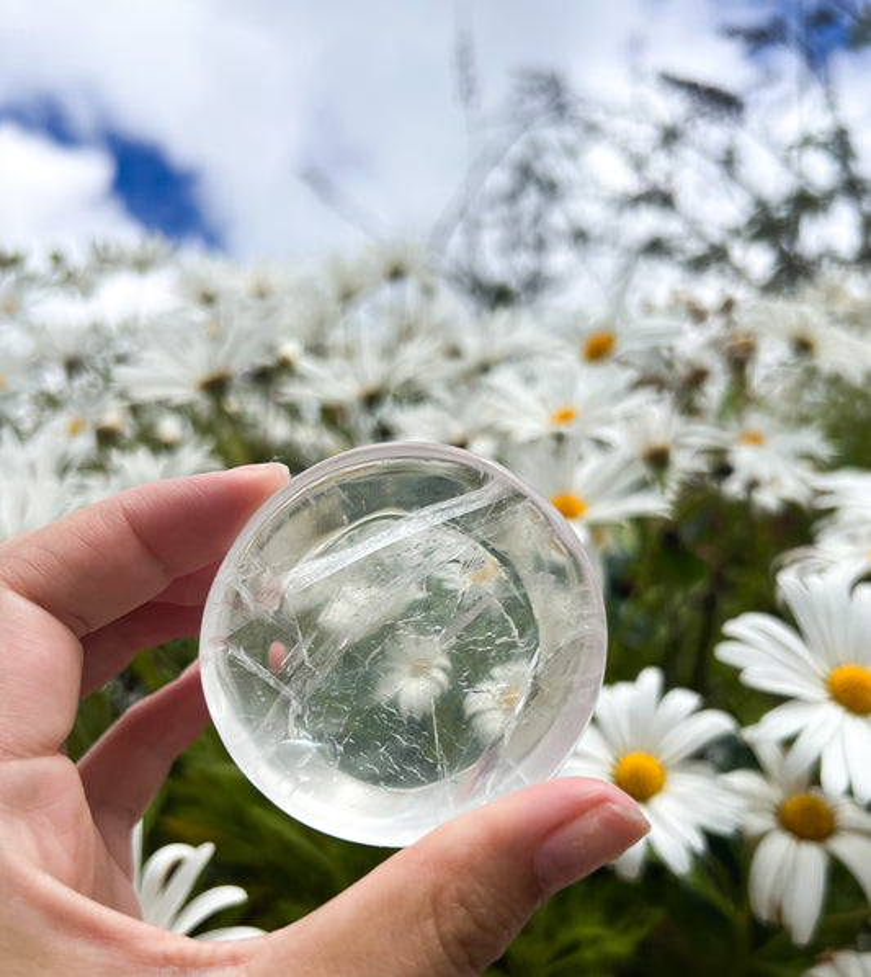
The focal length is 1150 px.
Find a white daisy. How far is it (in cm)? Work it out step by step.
Location: (659, 767)
Opposite edges: (628, 682), (692, 865)
Size in pixels = sqrt((692 - 628)^2 + (865 - 682)^2) = 194 px
True size ≈ 5.6 cm
Depth = focal length * true size / size in pixels = 1150 * 5.6 / 194 = 33.2 cm
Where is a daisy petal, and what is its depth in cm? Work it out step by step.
Location: (208, 905)
Opposite edges: (174, 925), (244, 889)
Size in pixels = sqrt((244 - 174)^2 + (925 - 889)^2) = 79 px
True size ≈ 2.2 cm
Depth = focal length * true size / size in pixels = 1150 * 2.2 / 79 = 32.0 cm
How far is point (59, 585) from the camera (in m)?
0.297
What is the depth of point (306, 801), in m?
0.263
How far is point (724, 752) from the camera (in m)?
0.356
